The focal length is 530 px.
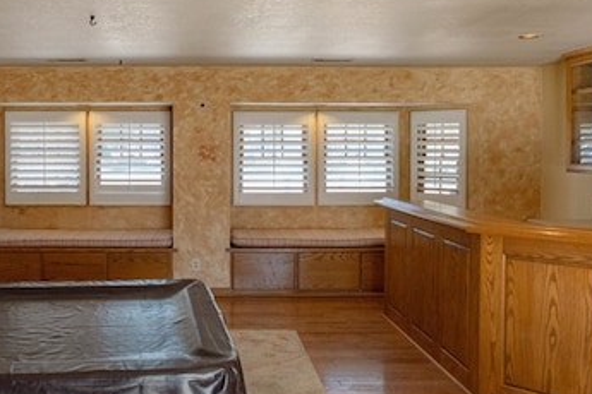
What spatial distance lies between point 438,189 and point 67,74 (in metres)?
4.24

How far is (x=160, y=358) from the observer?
2018mm

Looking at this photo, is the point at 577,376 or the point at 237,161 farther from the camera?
the point at 237,161

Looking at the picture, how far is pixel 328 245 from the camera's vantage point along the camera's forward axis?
5.83 m

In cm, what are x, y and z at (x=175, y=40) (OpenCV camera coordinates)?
(-94, -122, 397)

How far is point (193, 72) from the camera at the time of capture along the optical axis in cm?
546

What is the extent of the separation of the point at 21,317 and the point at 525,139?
546cm

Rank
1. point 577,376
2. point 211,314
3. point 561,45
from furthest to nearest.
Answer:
point 561,45
point 577,376
point 211,314

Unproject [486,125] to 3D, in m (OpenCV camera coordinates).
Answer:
(1.99, -0.79, 6.14)

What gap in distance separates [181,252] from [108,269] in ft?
2.54

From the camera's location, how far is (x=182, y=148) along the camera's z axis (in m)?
5.57

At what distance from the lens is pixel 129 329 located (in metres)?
2.38

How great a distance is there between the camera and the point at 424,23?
368 cm

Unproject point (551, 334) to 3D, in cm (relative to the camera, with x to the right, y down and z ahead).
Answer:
(142, 77, 344)

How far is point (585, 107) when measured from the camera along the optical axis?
16.6 ft

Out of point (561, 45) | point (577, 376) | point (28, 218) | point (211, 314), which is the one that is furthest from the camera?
point (28, 218)

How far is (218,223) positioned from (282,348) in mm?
1799

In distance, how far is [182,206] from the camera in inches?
221

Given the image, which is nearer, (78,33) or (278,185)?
(78,33)

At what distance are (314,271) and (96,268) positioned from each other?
2282mm

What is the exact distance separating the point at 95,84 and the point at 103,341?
12.3 ft

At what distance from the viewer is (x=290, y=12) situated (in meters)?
3.23
